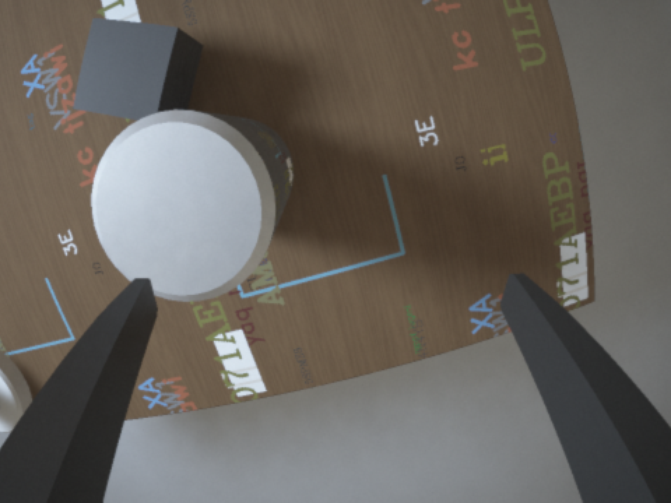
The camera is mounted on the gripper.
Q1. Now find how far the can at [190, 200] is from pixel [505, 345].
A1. 1106 mm.

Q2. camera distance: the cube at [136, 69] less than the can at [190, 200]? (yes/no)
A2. No.

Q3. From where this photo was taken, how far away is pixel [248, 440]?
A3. 1127 mm.

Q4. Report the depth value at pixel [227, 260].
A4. 134 mm.

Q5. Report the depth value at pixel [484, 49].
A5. 230 mm.

